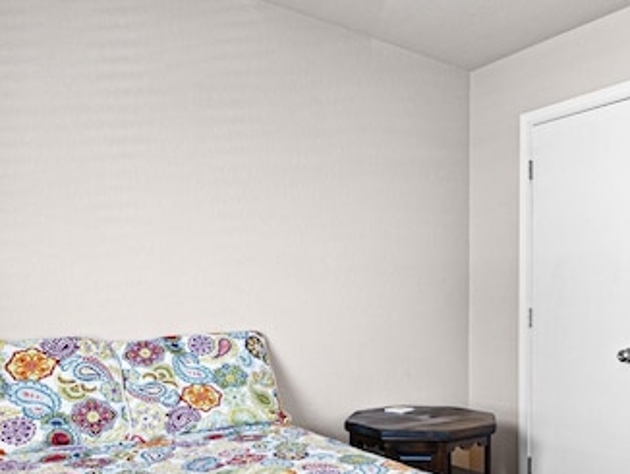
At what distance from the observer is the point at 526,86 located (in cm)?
318

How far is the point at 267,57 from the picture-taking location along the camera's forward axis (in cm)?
290

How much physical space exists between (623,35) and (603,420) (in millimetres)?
1663

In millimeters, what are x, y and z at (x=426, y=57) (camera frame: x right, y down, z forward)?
(578, -904, 3378)

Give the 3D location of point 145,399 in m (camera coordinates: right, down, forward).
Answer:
(-0.55, 0.55, 2.24)

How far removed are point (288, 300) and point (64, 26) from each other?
128cm

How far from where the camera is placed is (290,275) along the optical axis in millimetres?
2854

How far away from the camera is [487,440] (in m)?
2.62

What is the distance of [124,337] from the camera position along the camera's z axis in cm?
246

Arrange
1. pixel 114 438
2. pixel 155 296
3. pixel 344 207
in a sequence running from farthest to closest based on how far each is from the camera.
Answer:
pixel 344 207 > pixel 155 296 > pixel 114 438

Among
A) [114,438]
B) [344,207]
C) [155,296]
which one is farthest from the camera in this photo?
[344,207]

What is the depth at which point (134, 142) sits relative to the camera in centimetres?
256

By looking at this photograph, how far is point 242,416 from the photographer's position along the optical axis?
2.31 m

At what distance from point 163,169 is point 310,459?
4.22ft

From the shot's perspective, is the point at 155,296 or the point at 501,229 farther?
the point at 501,229

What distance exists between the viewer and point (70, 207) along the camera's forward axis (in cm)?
242

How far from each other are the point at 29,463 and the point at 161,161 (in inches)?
46.1

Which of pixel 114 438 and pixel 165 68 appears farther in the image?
pixel 165 68

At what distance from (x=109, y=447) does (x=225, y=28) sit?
5.49 ft

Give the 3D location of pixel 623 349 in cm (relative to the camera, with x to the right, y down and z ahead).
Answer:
(131, 47, 259)

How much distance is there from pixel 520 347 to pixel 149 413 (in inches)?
70.0

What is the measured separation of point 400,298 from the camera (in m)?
3.17
